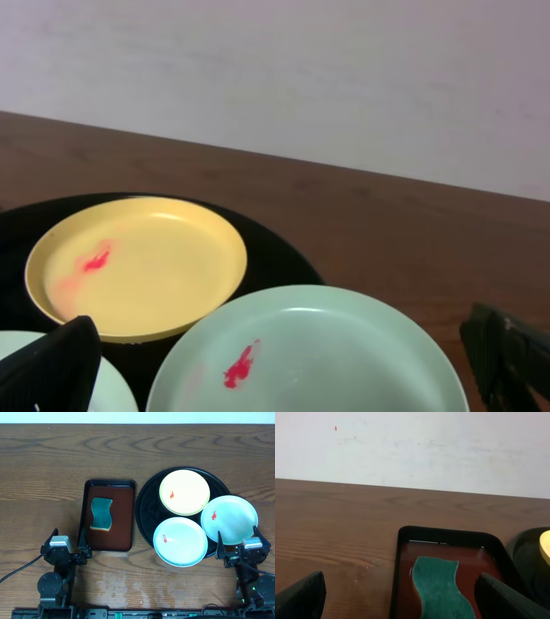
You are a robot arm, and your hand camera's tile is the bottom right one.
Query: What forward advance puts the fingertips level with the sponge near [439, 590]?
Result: 4.4 in
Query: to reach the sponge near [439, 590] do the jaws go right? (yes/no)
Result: yes
